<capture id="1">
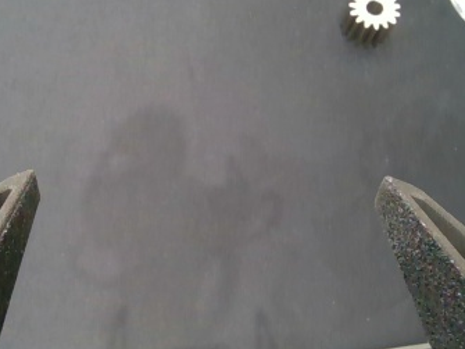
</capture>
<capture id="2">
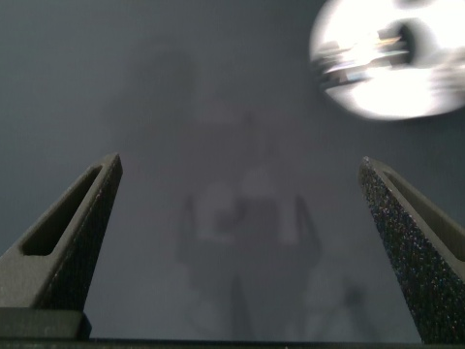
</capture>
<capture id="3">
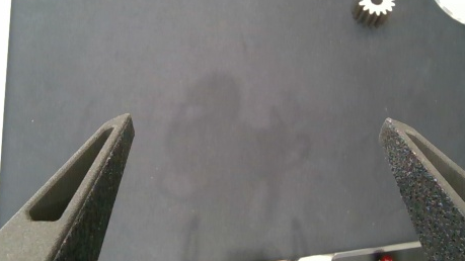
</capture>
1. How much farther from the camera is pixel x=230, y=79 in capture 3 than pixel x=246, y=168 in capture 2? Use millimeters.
82
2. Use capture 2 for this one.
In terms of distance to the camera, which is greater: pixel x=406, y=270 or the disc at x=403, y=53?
disc at x=403, y=53
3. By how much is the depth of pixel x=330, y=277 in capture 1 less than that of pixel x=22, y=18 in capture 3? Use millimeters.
62
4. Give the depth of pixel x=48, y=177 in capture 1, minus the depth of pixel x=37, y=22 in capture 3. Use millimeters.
-61
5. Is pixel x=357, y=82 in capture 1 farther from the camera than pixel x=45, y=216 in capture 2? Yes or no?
Yes.
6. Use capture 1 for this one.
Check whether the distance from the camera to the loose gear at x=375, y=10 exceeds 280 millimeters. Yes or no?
Yes.
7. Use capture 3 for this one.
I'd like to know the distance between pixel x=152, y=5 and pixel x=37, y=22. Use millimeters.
150
